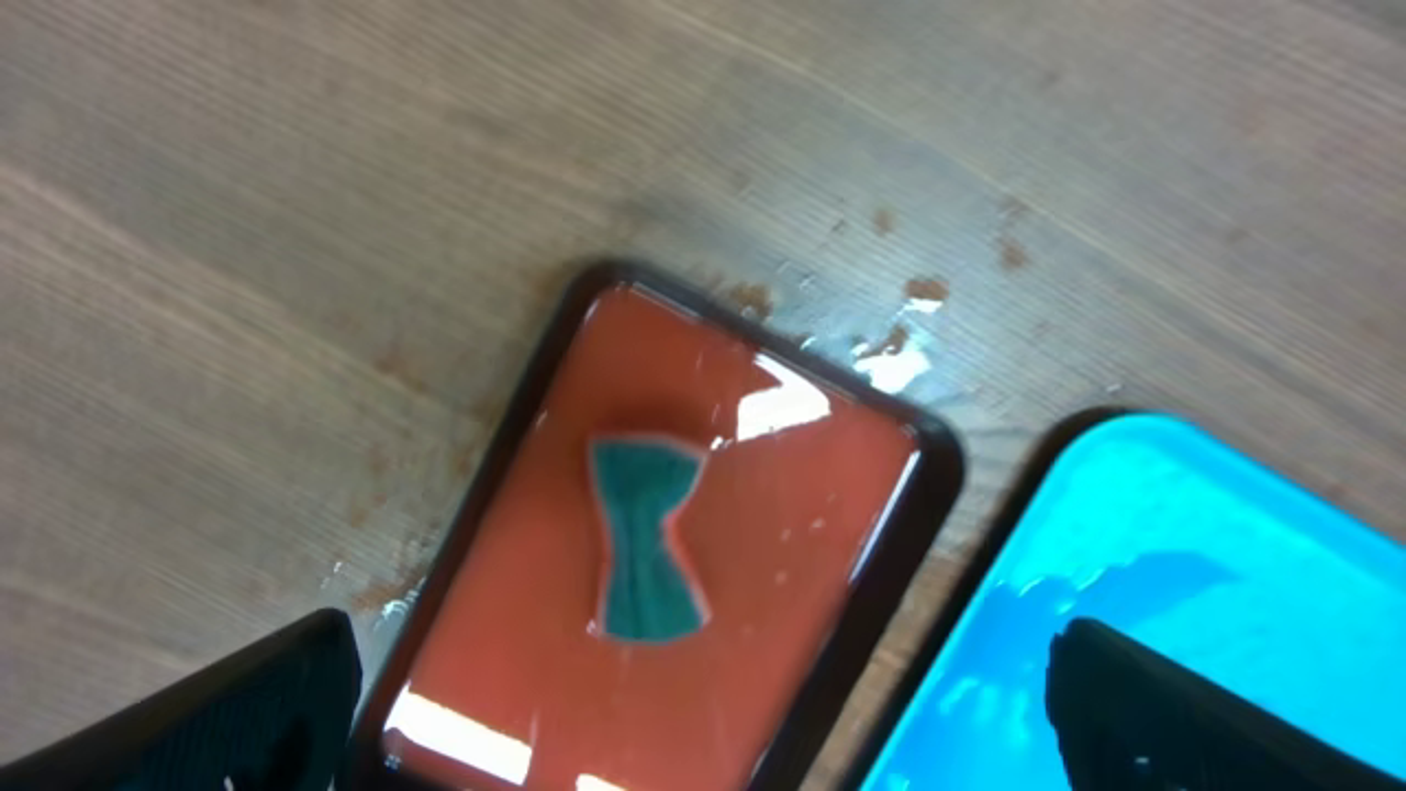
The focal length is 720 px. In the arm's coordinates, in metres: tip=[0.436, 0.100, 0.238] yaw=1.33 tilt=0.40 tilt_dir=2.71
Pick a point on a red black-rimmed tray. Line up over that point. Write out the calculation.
Red black-rimmed tray: pixel (660, 396)
Where the gripper would land: (665, 443)
Offset right in the image ≈ -0.002 m
Offset up in the image ≈ 0.018 m
Image right, in the arm's axes = (cos(yaw), sin(yaw)) = (cos(1.33), sin(1.33)) = (0.238, 0.971)
Image up, in the arm's axes = (-sin(yaw), cos(yaw)) = (-0.971, 0.238)
Move = offset right × image right + offset up × image up = -0.002 × (0.238, 0.971) + 0.018 × (-0.971, 0.238) = (-0.018, 0.002) m
Goal = tip + move = (0.436, 0.100) + (-0.018, 0.002) = (0.418, 0.102) m
Distance to move = √((-0.018)² + 0.002²) = 0.018 m
Lined up before the move (within 0.02 m)? 0.018 < 0.02, so yes
